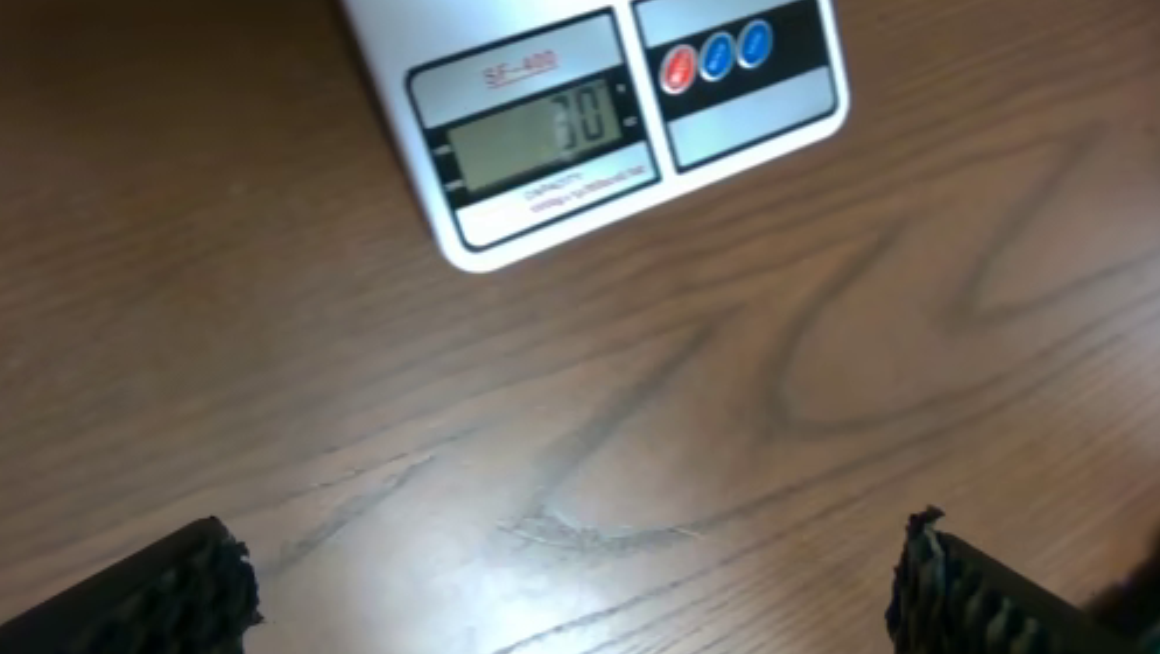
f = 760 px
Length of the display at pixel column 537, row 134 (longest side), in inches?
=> about 2.0 inches
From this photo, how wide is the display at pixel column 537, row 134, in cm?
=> about 1.9 centimeters
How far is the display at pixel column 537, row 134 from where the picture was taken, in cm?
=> about 22.7 centimeters
